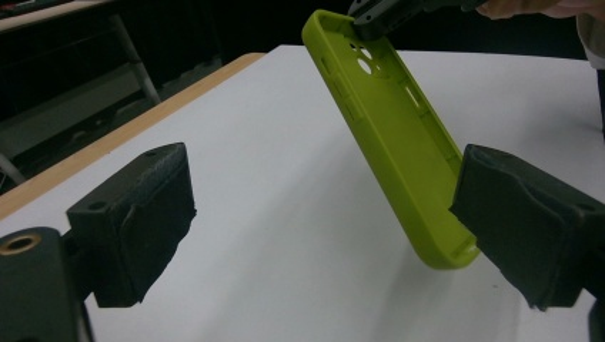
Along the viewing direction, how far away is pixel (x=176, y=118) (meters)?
0.452 m
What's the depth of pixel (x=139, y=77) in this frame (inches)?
66.2 in
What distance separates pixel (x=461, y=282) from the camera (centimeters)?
20.6 cm
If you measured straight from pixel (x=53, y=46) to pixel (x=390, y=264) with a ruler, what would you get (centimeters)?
213.1 cm
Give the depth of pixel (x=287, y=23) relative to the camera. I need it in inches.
55.5 in
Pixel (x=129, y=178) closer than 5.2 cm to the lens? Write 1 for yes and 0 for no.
0
